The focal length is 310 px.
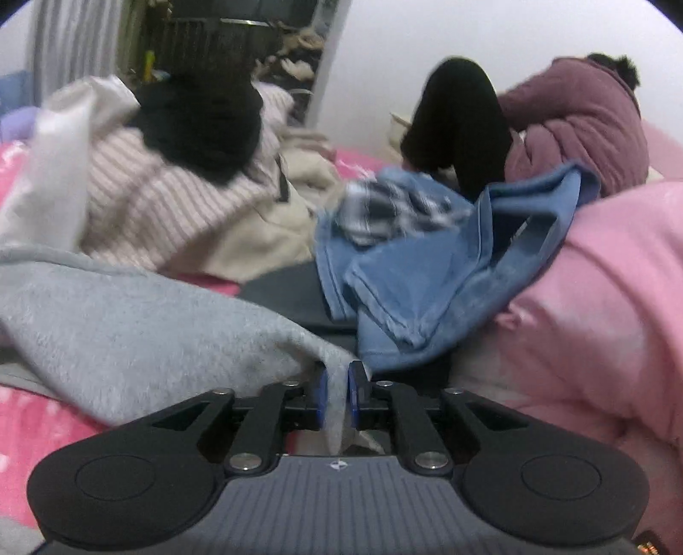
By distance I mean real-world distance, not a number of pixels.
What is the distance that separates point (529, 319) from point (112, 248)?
0.362m

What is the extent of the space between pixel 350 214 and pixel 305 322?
0.388ft

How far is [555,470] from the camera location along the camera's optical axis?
4.5 centimetres

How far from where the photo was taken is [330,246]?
312 mm

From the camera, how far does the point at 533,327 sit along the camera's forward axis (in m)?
0.160

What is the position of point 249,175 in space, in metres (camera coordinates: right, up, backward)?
(-0.099, 0.129, -0.328)

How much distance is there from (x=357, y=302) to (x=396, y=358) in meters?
0.067

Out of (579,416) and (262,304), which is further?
(262,304)

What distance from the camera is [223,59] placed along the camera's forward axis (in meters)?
2.276

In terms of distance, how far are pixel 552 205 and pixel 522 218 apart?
0.090ft

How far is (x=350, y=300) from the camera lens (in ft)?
0.940

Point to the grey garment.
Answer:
[128, 333]

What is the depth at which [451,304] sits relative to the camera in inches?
9.71

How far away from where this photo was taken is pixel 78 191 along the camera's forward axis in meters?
0.220

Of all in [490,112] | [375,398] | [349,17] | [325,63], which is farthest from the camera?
[325,63]

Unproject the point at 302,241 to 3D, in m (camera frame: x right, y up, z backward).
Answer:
(-0.043, 0.060, -0.373)

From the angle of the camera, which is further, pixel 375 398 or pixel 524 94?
pixel 524 94

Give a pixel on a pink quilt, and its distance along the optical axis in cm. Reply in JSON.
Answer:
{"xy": [598, 299], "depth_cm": 13.3}

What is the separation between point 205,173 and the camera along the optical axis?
0.932 ft
